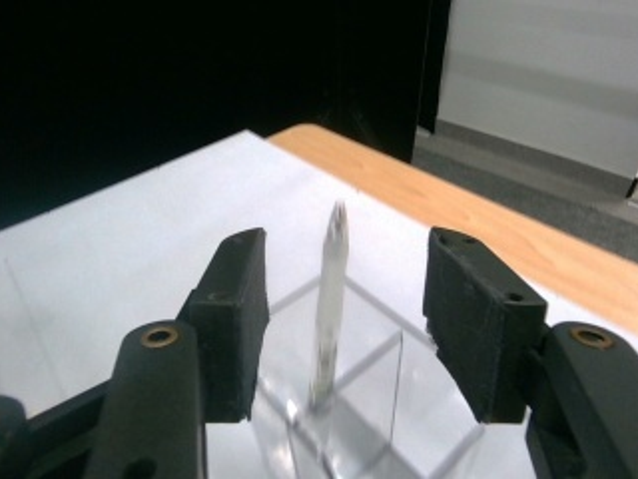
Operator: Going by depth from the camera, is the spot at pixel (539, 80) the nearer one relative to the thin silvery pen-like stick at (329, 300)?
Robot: nope
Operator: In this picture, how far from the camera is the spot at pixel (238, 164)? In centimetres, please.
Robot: about 48.4 centimetres
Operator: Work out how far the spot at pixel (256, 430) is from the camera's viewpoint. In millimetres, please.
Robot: about 245 millimetres
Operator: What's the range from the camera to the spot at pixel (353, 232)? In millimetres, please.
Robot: about 383 millimetres
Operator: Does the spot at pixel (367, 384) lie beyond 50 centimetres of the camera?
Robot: nope
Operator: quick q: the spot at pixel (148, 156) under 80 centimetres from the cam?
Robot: nope
